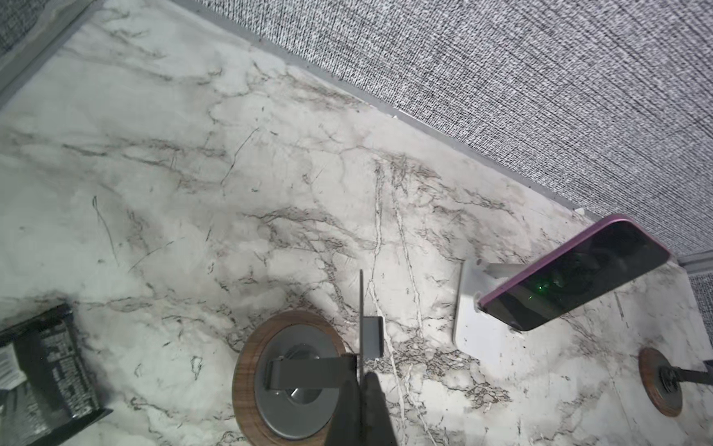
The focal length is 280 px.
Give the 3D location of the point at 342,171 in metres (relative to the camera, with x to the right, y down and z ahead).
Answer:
(-0.017, -0.059, 0.341)

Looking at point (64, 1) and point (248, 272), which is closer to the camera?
point (248, 272)

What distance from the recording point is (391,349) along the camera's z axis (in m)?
0.284

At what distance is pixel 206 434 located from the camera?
0.205 metres

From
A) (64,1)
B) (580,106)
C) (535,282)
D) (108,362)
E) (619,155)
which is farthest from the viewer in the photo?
(619,155)

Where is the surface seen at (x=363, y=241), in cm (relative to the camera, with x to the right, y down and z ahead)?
(0.8, 2.0, 31.8)

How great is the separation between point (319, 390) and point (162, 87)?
1.032ft

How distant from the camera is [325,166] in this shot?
0.334 metres

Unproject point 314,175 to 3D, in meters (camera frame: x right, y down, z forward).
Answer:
(-0.048, -0.052, 0.324)

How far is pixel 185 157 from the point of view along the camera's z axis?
0.273m

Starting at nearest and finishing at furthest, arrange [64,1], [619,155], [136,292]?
[136,292]
[64,1]
[619,155]

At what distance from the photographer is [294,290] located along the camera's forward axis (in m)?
0.268

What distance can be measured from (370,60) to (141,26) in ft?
0.890

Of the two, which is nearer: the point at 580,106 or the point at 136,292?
the point at 136,292

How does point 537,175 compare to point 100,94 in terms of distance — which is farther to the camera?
point 537,175

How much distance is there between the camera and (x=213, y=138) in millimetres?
291

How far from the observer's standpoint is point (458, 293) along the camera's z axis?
342 mm

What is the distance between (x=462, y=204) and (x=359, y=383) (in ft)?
1.180

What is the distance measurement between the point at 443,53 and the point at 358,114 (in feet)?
0.456

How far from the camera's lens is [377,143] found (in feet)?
1.249

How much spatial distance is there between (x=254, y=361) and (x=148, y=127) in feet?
0.766

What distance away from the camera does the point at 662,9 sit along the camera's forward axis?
1.006 ft

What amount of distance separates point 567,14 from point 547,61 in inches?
2.04
